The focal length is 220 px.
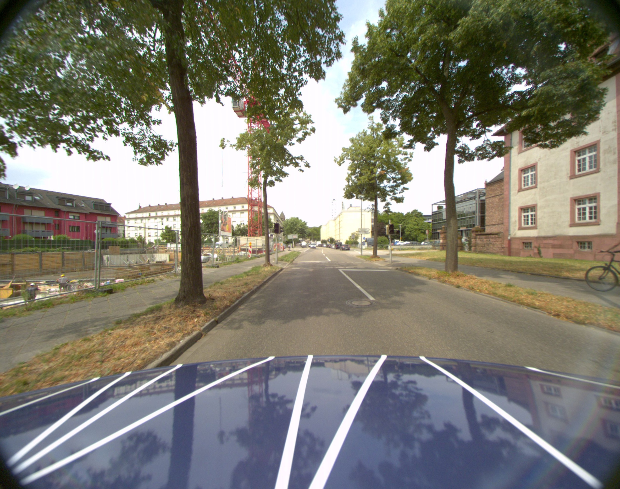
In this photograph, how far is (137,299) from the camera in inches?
240

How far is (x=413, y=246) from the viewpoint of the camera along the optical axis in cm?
3995

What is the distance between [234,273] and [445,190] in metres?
10.7

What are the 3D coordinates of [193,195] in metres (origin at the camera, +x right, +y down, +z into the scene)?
(-2.54, -1.11, 4.72)

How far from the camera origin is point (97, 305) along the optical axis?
5.53 m

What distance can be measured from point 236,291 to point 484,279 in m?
9.55

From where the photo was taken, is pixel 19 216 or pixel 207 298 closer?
pixel 207 298

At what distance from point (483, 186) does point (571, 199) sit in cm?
6114

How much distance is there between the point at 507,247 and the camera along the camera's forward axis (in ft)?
65.9

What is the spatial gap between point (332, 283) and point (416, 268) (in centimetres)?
619

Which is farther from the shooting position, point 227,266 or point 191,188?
point 227,266

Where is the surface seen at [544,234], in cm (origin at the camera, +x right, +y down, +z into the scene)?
(1815, -97, 1695)

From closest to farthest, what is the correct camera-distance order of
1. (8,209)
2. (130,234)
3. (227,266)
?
(130,234), (227,266), (8,209)

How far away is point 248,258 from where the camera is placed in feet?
64.1

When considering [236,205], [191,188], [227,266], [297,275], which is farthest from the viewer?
[236,205]

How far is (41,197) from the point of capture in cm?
4508

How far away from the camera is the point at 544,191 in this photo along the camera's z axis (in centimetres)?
1688

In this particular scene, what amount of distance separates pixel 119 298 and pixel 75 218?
62.8 meters

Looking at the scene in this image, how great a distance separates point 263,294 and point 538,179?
23046 mm

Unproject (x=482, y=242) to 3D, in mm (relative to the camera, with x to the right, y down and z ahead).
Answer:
(17923, -435, 22758)

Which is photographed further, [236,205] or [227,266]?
[236,205]

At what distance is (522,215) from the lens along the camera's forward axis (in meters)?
18.8

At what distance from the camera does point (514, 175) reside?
19286 millimetres
